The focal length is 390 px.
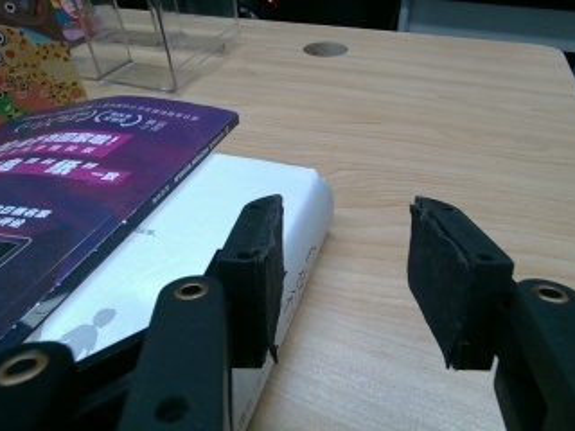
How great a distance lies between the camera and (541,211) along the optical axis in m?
0.218

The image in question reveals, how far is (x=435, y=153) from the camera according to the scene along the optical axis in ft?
0.877

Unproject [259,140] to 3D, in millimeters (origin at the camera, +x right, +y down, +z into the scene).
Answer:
(-20, -55, 290)

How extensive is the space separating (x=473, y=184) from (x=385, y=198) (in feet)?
0.195

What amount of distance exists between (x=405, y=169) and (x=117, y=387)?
225 mm

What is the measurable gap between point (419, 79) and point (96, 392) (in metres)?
0.372

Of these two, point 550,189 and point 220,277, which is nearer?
point 220,277

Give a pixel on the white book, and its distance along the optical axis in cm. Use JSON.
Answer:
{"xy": [196, 261], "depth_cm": 15.2}

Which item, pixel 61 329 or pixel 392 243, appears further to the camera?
pixel 392 243

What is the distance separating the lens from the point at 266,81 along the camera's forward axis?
37.0 centimetres

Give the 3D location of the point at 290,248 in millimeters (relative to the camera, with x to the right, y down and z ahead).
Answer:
(1, 13, 159)

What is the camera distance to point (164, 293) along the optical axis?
71mm

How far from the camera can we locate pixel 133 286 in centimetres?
14.4

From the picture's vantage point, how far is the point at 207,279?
0.075 metres

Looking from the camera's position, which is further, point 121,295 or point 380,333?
point 380,333

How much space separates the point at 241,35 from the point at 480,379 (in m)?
0.456

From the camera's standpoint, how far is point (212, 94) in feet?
1.160

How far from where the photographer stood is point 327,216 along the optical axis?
0.194 meters
